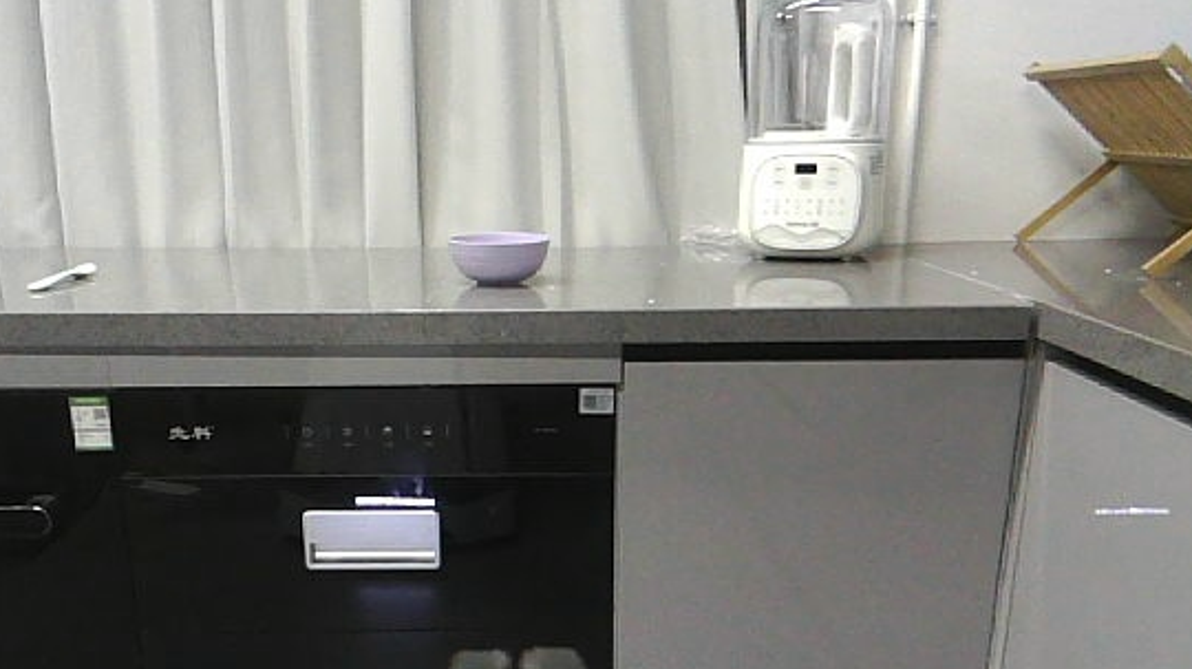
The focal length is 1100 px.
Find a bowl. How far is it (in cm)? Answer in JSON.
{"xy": [497, 259], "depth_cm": 135.1}
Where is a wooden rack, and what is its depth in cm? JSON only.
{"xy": [1153, 107], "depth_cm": 144.9}
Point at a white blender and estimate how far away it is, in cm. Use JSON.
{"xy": [820, 78], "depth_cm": 157.7}
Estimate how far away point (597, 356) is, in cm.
125.0
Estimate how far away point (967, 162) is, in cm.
178.2
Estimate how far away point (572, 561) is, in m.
1.334
